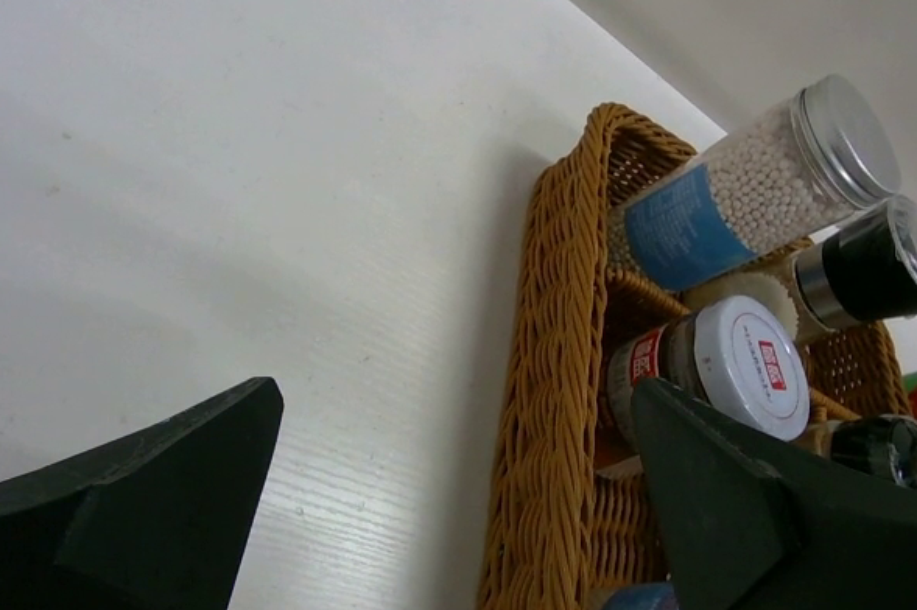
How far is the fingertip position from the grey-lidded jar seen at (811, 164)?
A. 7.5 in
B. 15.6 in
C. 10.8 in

A. 7.5 in

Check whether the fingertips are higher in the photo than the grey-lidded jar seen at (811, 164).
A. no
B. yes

A. no

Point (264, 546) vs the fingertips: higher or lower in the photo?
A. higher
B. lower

B. lower

